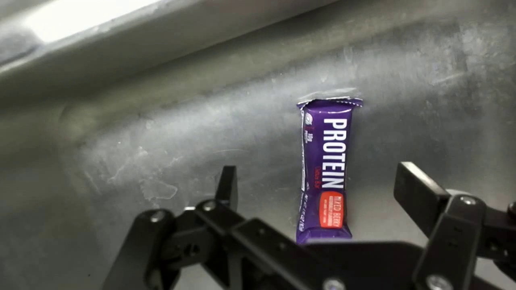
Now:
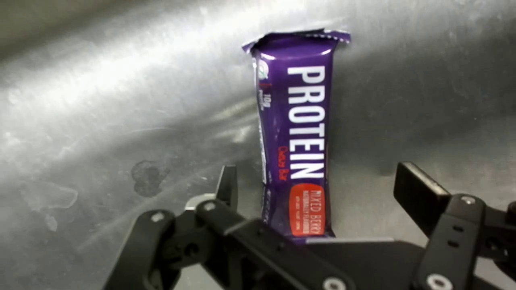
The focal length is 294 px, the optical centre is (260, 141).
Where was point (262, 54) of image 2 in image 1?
[308, 110]
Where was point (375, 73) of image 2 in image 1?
[379, 123]
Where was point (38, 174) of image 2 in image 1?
[154, 175]
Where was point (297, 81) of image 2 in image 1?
[329, 126]
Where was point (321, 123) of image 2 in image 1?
[343, 153]
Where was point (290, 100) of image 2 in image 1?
[324, 138]
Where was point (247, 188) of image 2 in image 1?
[290, 194]
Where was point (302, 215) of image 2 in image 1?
[328, 212]
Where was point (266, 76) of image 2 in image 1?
[310, 123]
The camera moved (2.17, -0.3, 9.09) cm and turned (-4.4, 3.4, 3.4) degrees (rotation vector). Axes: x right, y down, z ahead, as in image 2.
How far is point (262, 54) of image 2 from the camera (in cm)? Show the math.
Same point in image 1: (308, 110)
Lens distortion: small
With the camera's turn undone = (308, 110) rotated by (4.4, -3.4, -3.4) degrees = (288, 85)
Disparity in y = 85 - 54 = 31 px
Pixels from centre = 85 - 141 = -56 px
Depth = (focal length × move down - pixels from centre × move ahead) / disparity = (294 × (-0.3) - (-56) × 9.09) / 31 = (-88.2 - (-509.04)) / 31 = 420.84 / 31 = 13.6 cm
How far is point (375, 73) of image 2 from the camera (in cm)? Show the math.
Same point in image 1: (379, 123)
Lens distortion: small
With the camera's turn undone = (379, 123) rotated by (4.4, -3.4, -3.4) degrees = (358, 94)
Disparity in y = 94 - 73 = 21 px
Pixels from centre = 94 - 141 = -47 px
Depth = (focal length × move down - pixels from centre × move ahead) / disparity = (294 × (-0.3) - (-47) × 9.09) / 21 = (-88.2 - (-427.23)) / 21 = 339.03 / 21 = 16.1 cm
